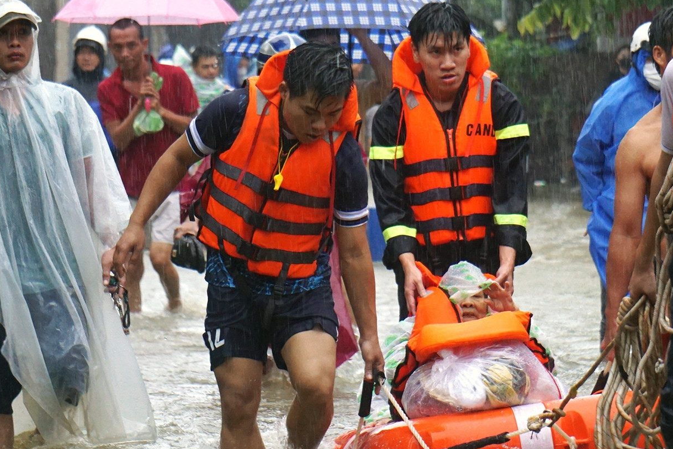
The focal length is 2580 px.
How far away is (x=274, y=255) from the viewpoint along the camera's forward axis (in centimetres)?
906

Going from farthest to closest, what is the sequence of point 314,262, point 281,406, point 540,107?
point 540,107
point 281,406
point 314,262

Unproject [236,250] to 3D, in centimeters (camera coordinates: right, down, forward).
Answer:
(-35, 9, 905)

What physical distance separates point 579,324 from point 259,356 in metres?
8.06

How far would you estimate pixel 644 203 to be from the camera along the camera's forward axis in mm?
10016

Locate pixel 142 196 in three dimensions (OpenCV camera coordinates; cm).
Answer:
(-69, -10, 921)

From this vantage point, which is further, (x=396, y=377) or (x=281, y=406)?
(x=281, y=406)

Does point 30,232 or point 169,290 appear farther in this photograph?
point 169,290

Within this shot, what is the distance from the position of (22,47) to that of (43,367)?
1.22 meters

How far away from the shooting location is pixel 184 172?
9222 mm

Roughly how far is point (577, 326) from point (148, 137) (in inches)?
123

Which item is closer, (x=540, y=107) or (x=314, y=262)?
(x=314, y=262)

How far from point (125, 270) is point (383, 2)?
596 centimetres

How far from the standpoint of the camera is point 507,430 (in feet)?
30.5

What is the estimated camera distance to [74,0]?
64.5 feet

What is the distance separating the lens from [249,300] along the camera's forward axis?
9135 millimetres

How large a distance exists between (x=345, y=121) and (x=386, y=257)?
1.35m

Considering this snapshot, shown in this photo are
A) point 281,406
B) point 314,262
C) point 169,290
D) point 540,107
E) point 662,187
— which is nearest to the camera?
point 662,187

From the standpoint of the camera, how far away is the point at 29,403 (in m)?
10.0

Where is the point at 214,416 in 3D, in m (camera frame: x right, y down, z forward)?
(-0.58, 0.91, 12.26)

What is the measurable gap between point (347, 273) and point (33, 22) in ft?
5.54

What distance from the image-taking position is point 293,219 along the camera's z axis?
9.05 meters

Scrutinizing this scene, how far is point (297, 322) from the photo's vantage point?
914 cm
